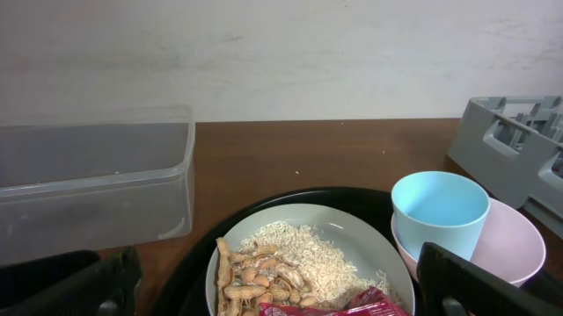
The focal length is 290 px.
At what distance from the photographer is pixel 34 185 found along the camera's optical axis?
9.76 inches

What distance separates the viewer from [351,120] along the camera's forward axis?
24.60 inches

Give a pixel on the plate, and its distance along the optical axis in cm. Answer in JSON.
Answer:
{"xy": [369, 229], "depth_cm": 30.4}

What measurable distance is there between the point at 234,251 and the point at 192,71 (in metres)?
0.40

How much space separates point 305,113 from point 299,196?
293mm

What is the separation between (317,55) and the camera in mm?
558

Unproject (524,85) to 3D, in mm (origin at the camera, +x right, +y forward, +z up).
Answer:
(530, 619, 162)

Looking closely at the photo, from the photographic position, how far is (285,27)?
1.738 ft

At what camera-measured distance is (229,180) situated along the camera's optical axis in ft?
1.39

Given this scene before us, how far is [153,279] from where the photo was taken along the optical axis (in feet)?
0.90

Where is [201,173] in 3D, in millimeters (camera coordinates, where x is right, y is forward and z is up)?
(-125, 440, -22)

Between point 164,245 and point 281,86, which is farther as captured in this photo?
point 281,86

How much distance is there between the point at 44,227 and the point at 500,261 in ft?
1.41

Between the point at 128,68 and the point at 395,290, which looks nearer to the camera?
the point at 395,290

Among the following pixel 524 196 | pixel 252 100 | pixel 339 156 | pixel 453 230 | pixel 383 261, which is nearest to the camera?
pixel 453 230

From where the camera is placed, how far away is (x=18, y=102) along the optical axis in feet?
1.82

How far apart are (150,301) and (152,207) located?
86 millimetres

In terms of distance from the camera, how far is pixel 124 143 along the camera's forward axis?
1.481ft
